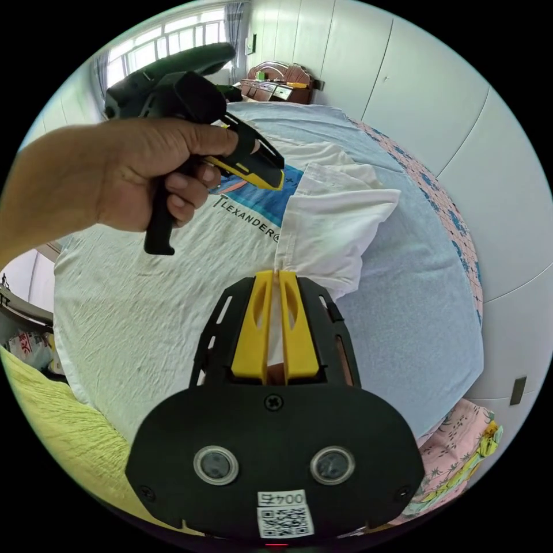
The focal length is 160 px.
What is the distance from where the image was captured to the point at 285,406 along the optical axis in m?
0.044

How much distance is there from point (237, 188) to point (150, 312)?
0.225 m

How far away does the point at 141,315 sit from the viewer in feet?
0.530

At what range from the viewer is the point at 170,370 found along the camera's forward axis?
0.144m

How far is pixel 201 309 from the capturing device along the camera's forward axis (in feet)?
0.557

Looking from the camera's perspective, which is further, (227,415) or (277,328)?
(277,328)

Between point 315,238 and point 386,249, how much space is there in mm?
124

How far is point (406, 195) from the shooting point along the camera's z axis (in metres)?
0.285

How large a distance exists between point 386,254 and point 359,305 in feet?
0.339

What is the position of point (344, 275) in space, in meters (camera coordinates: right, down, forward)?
(0.082, -0.008, 0.184)

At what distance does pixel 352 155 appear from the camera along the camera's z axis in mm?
318

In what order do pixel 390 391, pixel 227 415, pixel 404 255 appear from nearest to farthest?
1. pixel 227 415
2. pixel 390 391
3. pixel 404 255

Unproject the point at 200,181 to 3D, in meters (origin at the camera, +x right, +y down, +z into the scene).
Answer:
(-0.059, -0.078, 0.103)

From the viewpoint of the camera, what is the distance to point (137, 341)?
151 mm

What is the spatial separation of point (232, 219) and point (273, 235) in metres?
0.064

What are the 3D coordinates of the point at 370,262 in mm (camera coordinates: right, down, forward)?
(136, -28, 207)

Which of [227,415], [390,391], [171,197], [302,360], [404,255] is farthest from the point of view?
[404,255]

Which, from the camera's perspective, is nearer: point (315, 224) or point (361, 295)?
point (361, 295)

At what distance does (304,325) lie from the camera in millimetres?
78

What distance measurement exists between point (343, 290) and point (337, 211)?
0.440 feet

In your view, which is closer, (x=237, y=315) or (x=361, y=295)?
(x=237, y=315)

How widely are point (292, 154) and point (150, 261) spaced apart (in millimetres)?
341

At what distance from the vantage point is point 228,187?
0.236 meters
